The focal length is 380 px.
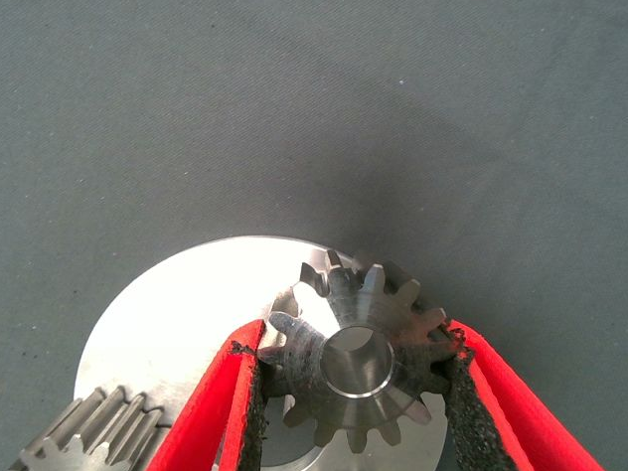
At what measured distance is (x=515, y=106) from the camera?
0.435 ft

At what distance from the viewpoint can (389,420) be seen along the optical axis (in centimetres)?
8.1

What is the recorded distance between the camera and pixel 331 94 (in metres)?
0.13

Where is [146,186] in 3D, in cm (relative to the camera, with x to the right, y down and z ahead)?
(-5.7, -1.7, 13.1)

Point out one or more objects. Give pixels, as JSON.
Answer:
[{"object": "smaller gear", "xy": [358, 359]}]

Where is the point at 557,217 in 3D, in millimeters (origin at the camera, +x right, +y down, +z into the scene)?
(90, -7, 138)

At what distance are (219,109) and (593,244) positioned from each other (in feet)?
0.47

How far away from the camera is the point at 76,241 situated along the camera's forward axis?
0.436ft

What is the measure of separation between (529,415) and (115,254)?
0.423ft

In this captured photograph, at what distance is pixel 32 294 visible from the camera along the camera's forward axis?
0.14 meters

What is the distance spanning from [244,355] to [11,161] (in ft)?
0.36

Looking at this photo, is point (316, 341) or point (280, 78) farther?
point (280, 78)

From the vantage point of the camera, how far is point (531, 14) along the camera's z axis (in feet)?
0.42

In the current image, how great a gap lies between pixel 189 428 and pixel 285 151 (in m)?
0.09

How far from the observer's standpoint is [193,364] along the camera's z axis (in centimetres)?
13.5

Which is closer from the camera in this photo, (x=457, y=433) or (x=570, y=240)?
(x=457, y=433)

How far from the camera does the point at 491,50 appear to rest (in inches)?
5.09
